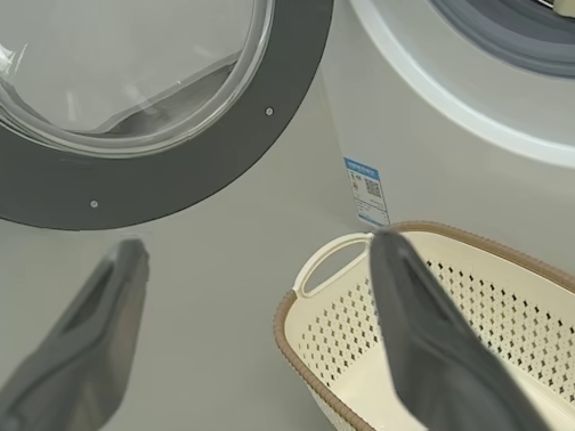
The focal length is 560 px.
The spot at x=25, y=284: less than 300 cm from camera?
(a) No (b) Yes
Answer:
b
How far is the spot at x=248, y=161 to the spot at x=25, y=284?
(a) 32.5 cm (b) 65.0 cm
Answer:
b
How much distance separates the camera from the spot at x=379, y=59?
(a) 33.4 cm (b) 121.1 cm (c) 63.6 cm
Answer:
c
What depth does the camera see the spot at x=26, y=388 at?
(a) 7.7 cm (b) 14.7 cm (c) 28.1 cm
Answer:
a
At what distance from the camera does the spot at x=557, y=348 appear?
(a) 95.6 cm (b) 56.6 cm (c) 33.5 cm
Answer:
b
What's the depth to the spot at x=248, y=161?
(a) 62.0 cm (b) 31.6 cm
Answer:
a
